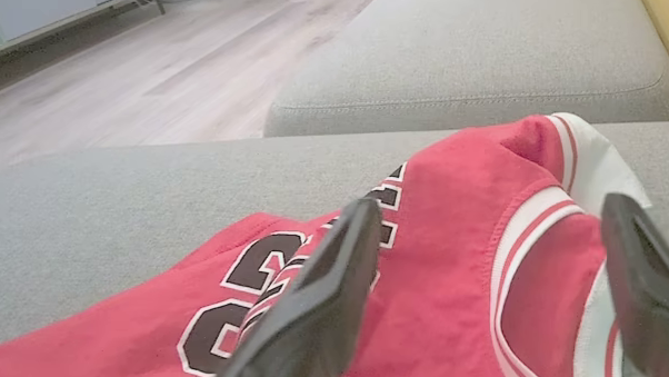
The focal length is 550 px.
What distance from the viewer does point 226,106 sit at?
1.81m

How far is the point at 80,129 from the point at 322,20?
112.4cm

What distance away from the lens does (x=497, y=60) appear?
67.1cm

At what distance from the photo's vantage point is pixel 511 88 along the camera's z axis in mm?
629

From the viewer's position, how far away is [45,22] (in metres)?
2.64

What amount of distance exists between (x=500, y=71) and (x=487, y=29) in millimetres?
129

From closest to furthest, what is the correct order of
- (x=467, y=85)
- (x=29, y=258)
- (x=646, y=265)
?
(x=646, y=265), (x=29, y=258), (x=467, y=85)

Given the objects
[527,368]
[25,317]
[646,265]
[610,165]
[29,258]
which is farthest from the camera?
[29,258]

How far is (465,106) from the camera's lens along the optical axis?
647mm

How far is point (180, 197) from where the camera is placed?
487 mm

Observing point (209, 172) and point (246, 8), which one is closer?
point (209, 172)

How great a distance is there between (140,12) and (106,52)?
34.28 inches

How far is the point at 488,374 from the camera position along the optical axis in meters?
0.24

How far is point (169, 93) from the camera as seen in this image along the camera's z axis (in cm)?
201.7

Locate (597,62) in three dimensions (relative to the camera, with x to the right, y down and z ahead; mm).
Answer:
(320, -157, 621)

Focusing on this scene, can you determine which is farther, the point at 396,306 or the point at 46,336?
the point at 46,336

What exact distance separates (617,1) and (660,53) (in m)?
0.23

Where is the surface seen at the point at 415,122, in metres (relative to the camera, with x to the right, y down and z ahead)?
(0.098, -0.081, 0.673)

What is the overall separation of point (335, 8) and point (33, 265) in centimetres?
245.2

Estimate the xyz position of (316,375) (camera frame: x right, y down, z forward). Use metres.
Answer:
(-0.002, 0.026, 0.080)

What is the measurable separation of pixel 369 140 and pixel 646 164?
25.4 centimetres

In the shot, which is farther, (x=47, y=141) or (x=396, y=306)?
(x=47, y=141)

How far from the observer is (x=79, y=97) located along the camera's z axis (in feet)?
7.19
